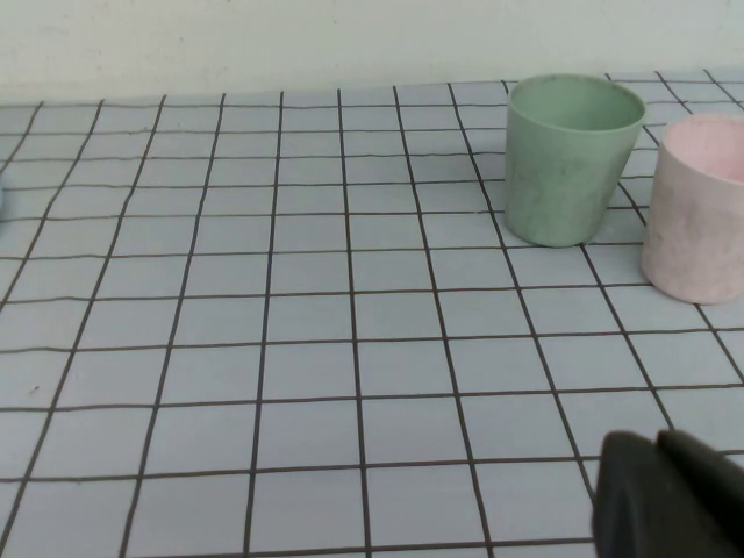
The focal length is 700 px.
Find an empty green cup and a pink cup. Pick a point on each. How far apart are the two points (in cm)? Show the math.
Empty green cup: pixel (570, 156), depth ~ 35.8 cm
Pink cup: pixel (703, 210), depth ~ 33.8 cm
Offset across the image ~ 6.5 cm
Depth offset = 35.8 - 33.8 = 2.0 cm
Total distance = sqrt(offset across the image**2 + depth offset**2) = sqrt(6.5**2 + 2.0**2) = 6.8 cm
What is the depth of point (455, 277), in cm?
38.0
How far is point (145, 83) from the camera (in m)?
0.516
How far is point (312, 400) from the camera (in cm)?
31.2
